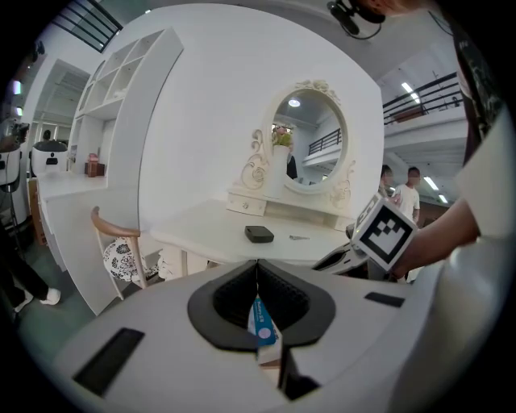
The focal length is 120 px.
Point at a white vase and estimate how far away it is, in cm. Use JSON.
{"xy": [275, 180], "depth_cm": 53.3}
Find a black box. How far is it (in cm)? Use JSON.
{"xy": [256, 234], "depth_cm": 30.5}
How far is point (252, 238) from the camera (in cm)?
29.5
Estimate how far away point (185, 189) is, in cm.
64.7
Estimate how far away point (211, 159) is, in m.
0.616
